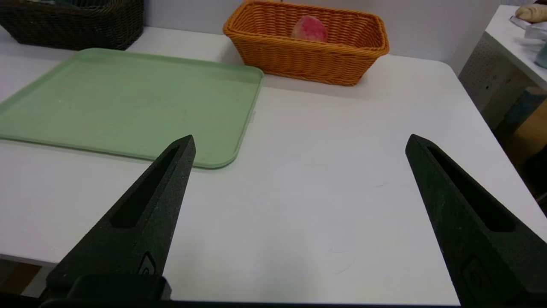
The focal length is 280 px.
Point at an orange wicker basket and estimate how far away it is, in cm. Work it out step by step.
Location: (333, 62)
Edge pixels: (224, 33), (387, 52)
Span in pixels = sqrt((387 - 224)**2 + (52 - 33)**2) = 164 px
Physical span ~ 27.3 cm
Depth = focal length * physical span / span in pixels = 280 * 27.3 / 164 = 46.6 cm
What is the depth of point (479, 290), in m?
0.072
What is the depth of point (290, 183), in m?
0.355
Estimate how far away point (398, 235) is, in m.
0.311
